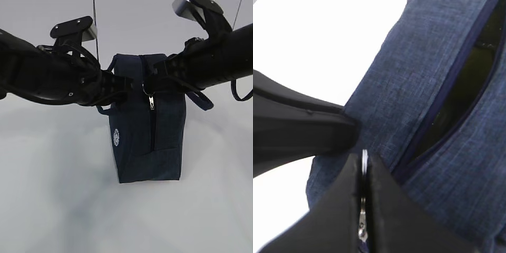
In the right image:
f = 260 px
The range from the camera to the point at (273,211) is 37.8 cm.
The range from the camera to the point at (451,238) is 6.3 cm.
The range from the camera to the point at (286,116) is 16.5 cm.
